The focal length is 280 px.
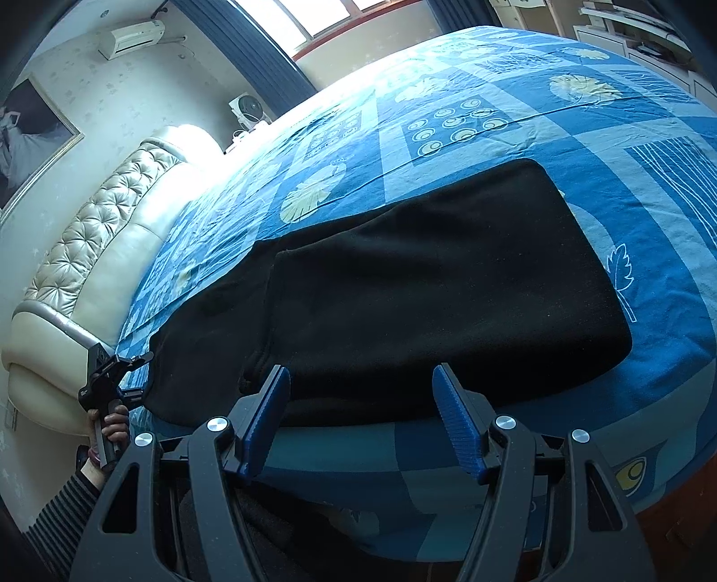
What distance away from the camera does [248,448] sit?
0.227ft

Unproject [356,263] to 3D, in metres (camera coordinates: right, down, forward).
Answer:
(-0.005, -0.028, 0.208)

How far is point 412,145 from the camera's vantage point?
0.32 m

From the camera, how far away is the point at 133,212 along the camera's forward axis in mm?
1006

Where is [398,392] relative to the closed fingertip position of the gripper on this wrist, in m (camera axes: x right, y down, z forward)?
(0.019, 0.016, 0.018)

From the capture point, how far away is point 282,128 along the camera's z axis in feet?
3.25

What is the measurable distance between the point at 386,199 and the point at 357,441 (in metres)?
0.24

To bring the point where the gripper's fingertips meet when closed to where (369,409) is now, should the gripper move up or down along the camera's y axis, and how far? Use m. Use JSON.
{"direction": "down", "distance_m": 0.030}

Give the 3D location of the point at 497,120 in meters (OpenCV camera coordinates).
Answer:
(0.170, -0.226, 0.260)

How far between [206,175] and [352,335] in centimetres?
184.9

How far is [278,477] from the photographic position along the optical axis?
0.571 feet

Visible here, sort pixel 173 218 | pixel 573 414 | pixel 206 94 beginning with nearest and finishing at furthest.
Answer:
pixel 573 414 → pixel 173 218 → pixel 206 94

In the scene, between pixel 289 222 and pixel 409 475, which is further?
pixel 289 222

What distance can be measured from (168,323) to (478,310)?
48.3cm

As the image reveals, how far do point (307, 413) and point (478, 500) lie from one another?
12.6cm

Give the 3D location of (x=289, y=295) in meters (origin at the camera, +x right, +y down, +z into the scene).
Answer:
(-0.064, -0.004, 0.234)

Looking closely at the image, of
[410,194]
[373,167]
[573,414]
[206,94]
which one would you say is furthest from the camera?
[206,94]

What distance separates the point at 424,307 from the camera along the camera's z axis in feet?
0.53

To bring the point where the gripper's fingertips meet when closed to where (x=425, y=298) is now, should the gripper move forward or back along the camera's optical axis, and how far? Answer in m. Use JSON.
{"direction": "forward", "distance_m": 0.034}

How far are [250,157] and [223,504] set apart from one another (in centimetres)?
121.9

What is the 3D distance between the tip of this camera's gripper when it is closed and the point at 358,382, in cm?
3.4

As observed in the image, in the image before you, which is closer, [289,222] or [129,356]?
[289,222]

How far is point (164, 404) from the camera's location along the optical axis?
285mm

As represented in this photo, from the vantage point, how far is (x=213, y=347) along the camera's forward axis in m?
0.28

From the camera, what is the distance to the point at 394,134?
0.37 meters

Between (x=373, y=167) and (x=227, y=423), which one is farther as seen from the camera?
(x=373, y=167)

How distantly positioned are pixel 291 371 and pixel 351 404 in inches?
2.19
